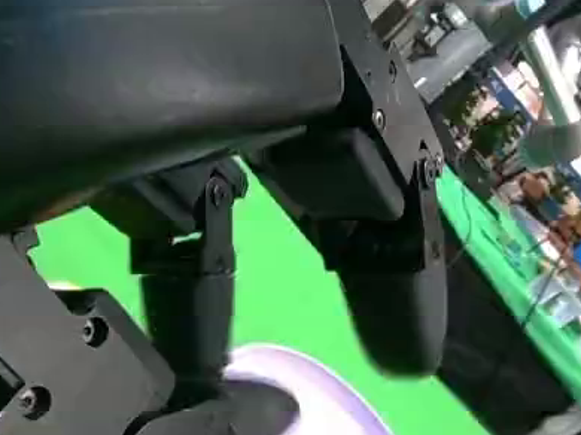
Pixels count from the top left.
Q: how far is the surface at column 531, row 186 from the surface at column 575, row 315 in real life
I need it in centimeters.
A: ~402.2 cm
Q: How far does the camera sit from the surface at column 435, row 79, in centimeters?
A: ~160.7 cm
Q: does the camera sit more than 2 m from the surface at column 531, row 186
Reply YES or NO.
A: YES
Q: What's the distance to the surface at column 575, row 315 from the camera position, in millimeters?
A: ~1030 mm
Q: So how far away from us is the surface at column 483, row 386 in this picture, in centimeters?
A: ~101.8 cm
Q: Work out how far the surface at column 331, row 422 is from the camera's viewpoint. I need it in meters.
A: ~0.410 m
